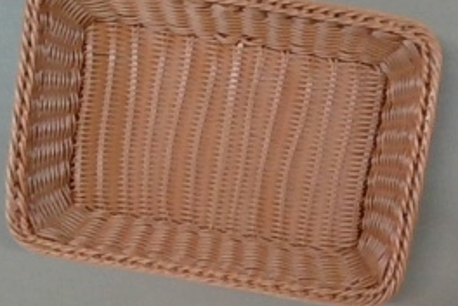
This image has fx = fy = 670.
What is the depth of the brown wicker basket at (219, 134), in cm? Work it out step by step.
Physical size ≈ 34.3 cm
Edges: (16, 99), (423, 169)
Size in pixels = √((423 − 16)² + (169 − 99)²) = 413 px
Depth = focal length × physical size / size in pixels = 670 × 34.3 / 413 = 55.6 cm
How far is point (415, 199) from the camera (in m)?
0.565
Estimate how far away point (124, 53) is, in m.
0.605
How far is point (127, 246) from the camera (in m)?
0.588
